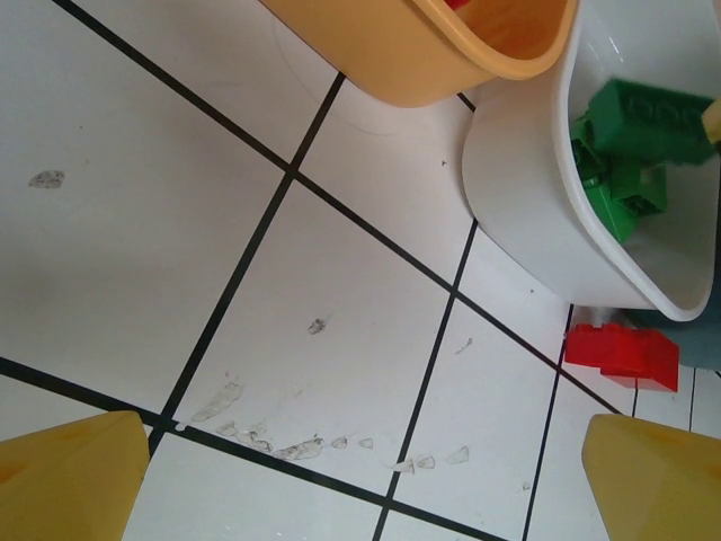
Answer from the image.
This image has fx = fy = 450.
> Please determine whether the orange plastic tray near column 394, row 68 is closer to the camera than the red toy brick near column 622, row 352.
yes
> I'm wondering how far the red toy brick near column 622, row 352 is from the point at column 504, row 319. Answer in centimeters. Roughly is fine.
roughly 8 centimeters
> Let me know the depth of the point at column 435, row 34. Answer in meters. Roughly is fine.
Somewhere near 0.15 meters.
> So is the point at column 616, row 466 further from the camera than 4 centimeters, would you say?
yes
